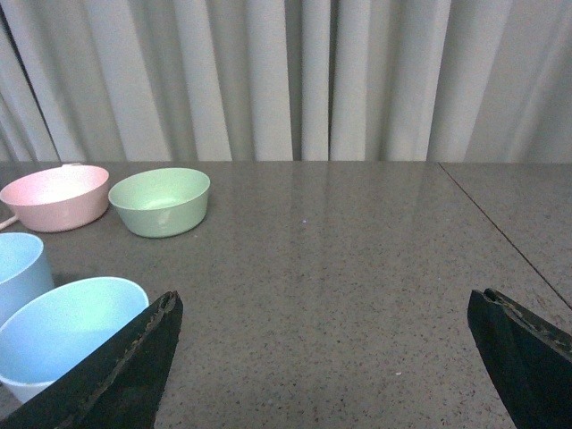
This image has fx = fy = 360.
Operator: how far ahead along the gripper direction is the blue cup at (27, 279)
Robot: roughly 4.4 inches
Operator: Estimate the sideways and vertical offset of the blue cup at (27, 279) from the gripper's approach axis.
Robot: left: 7.3 inches, down: 3.4 inches
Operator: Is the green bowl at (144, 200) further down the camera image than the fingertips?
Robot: no
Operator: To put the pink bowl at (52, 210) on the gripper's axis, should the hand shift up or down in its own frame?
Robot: down
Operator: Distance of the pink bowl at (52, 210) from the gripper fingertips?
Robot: roughly 16.1 inches
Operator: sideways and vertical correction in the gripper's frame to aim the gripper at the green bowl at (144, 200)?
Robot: left: 7.8 inches, down: 5.7 inches
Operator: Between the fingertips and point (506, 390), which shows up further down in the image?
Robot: point (506, 390)
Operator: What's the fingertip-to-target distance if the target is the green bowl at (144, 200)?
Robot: roughly 16.7 inches
